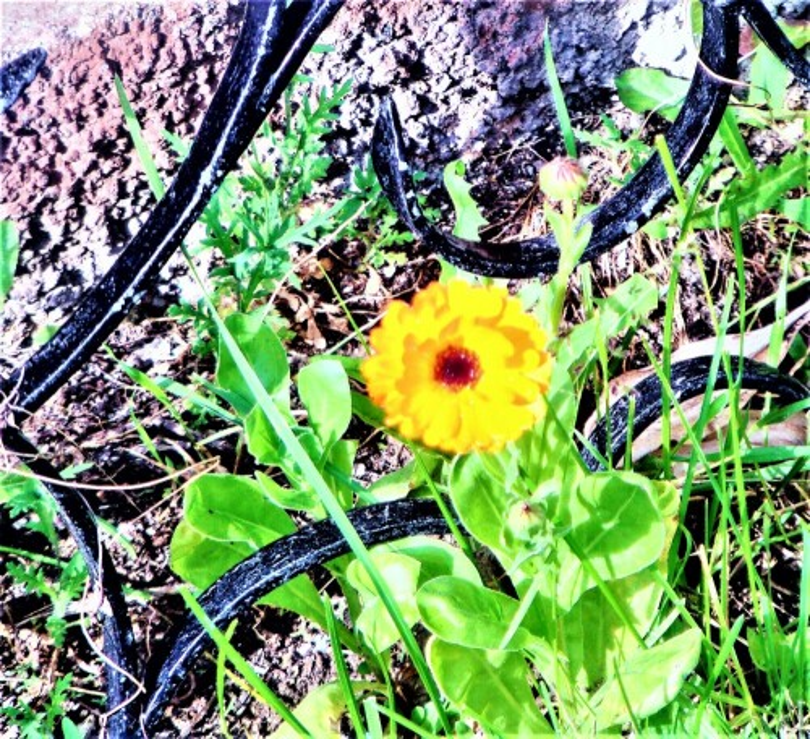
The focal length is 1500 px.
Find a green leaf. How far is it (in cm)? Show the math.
Location: (609, 530)
Endpoints: (566, 608), (642, 477)
Size in the image = sqrt((642 - 566)^2 + (608 - 477)^2) = 151 px
Real size ≈ 5.1 cm
Distance from the camera = focal length * real size / size in the image = 1500 * 5.1 / 151 = 50.7 cm
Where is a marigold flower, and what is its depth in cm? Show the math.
Location: (459, 368)
Endpoints: (370, 357), (548, 378)
Size in the image = sqrt((548 - 370)^2 + (378 - 357)^2) = 179 px
Real size ≈ 5.5 cm
Distance from the camera = focal length * real size / size in the image = 1500 * 5.5 / 179 = 46.1 cm
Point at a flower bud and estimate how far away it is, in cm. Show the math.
Location: (562, 179)
Endpoints: (538, 177), (587, 180)
Size in the image = sqrt((587 - 538)^2 + (180 - 177)^2) = 49 px
Real size ≈ 1.6 cm
Distance from the camera = focal length * real size / size in the image = 1500 * 1.6 / 49 = 49.0 cm
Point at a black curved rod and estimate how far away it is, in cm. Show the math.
Location: (279, 574)
Endpoints: (149, 681), (425, 499)
Size in the image = sqrt((425 - 149)^2 + (681 - 499)^2) = 331 px
Real size ≈ 10.4 cm
Distance from the camera = focal length * real size / size in the image = 1500 * 10.4 / 331 = 47.1 cm
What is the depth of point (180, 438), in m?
0.628
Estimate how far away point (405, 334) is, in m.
0.459
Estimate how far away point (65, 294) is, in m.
0.639
